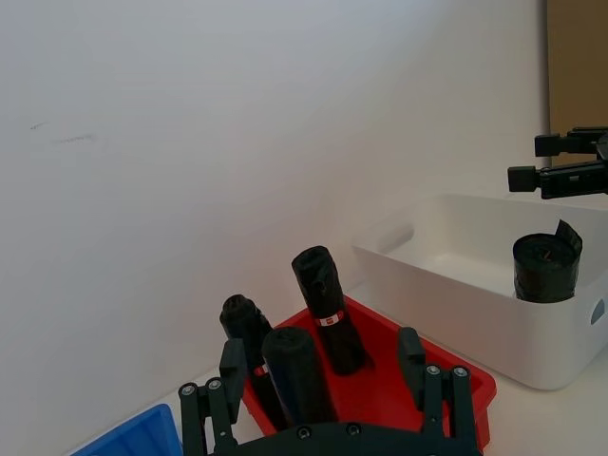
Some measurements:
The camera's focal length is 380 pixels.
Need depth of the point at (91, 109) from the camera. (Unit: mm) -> 412 mm
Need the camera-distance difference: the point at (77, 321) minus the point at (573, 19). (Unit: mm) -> -245 mm
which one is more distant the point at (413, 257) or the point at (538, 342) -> The point at (413, 257)
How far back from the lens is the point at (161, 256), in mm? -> 476 mm
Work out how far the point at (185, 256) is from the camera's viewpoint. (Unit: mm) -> 491 mm
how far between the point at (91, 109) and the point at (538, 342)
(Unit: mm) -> 507 mm
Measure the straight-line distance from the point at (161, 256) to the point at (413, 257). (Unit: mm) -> 386 mm
